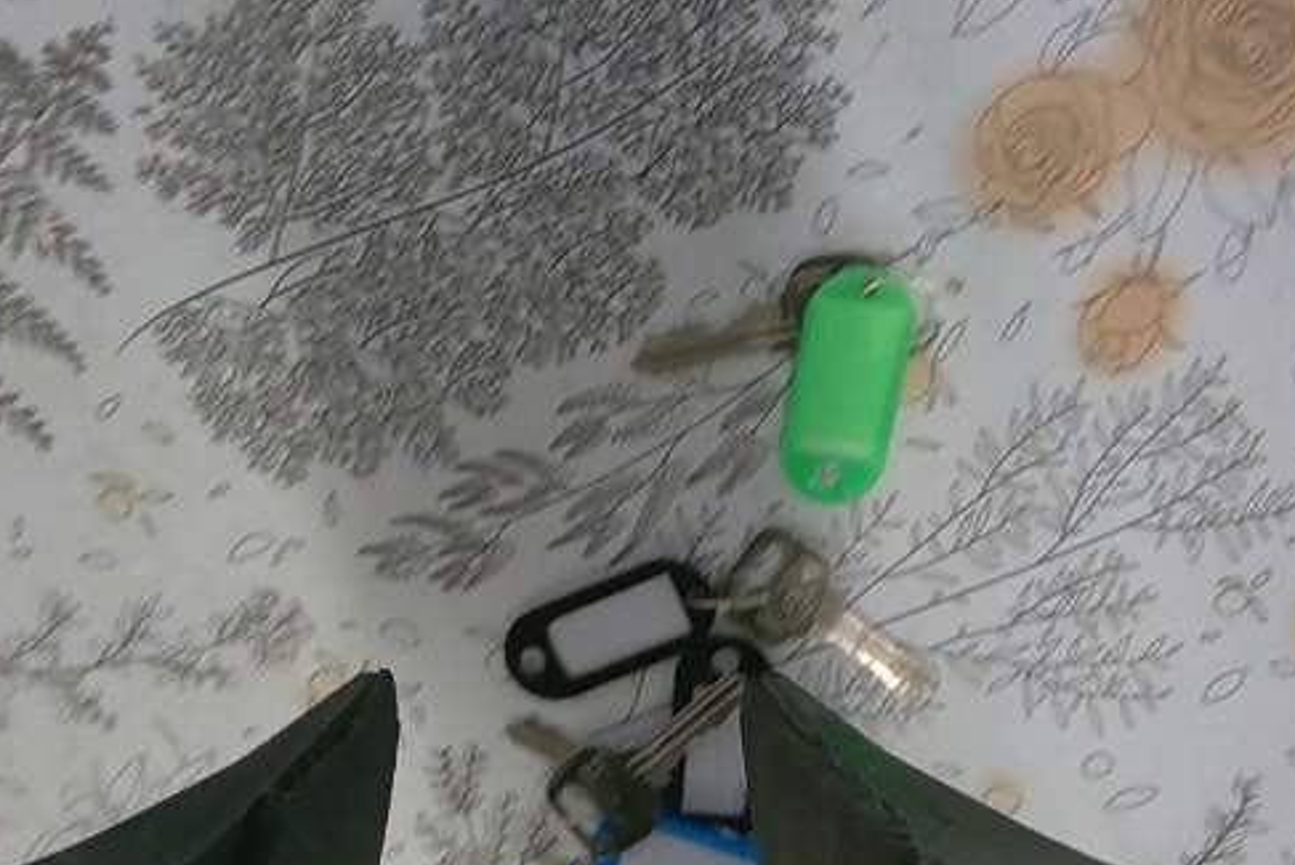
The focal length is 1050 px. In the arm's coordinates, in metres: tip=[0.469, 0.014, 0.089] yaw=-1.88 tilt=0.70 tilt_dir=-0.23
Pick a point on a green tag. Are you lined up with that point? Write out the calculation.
Green tag: at (860, 320)
Going straight down, the gripper lands at: (598, 585)
Error right in the picture ≈ 0.054 m
Error up in the picture ≈ 0.056 m
Picture right, in the arm's axes = (cos(yaw), sin(yaw)) = (cos(-1.88), sin(-1.88)) = (-0.304, -0.953)
Picture up, in the arm's axes = (-sin(yaw), cos(yaw)) = (0.953, -0.304)
Move = error right × picture right + error up × picture up = 0.054 × (-0.304, -0.953) + 0.056 × (0.953, -0.304) = (0.037, -0.068) m
New position = tip + move = (0.469, 0.014) + (0.037, -0.068) = (0.506, -0.054) m
Length of the move = √(0.037² + (-0.068)²) = 0.077 m
Lined up (within 0.02 m)? 0.077 ≥ 0.02, so no
